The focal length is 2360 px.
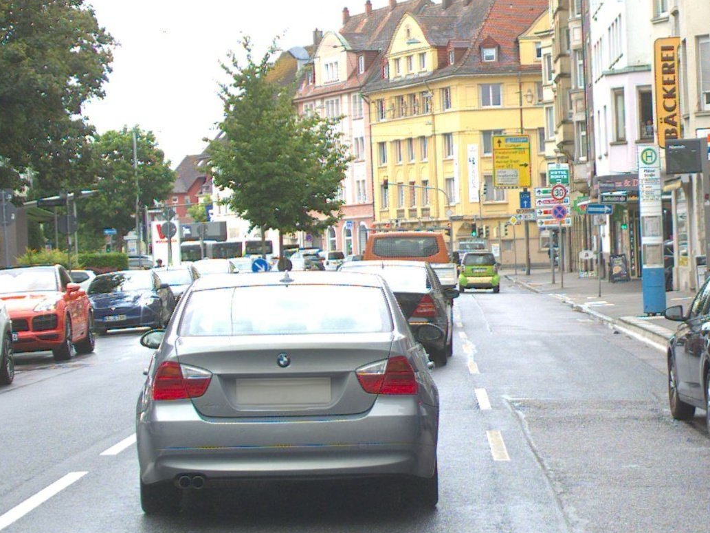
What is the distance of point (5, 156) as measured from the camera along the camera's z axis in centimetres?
6092

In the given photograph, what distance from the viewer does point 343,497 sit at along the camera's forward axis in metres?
12.7

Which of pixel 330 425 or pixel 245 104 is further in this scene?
pixel 245 104

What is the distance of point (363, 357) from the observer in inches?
500

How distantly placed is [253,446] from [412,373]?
0.96 meters

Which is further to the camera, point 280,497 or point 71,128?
point 71,128

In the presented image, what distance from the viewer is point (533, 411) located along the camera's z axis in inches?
885

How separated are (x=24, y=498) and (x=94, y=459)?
3.05 meters

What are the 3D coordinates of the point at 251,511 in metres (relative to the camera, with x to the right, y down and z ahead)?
(-0.61, 1.44, 13.92)

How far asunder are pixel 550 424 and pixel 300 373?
802 cm

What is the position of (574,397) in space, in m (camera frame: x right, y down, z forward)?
(2.28, 1.34, 24.36)

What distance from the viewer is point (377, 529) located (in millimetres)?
12970

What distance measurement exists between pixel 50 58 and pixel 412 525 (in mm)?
45434

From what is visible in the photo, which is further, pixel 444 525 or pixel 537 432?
pixel 537 432

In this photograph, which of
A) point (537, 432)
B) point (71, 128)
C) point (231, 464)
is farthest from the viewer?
point (71, 128)

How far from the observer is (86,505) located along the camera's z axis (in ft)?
48.0

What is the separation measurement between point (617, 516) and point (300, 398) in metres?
2.09

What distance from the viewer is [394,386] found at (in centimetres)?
1268

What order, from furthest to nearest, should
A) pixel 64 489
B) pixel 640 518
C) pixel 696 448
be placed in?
pixel 696 448, pixel 64 489, pixel 640 518

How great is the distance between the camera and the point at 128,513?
13.5 metres

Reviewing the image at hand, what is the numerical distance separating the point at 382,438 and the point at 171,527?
4.53 feet

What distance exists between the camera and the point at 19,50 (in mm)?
57322

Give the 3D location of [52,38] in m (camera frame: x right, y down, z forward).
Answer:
(-7.59, -5.70, 59.41)
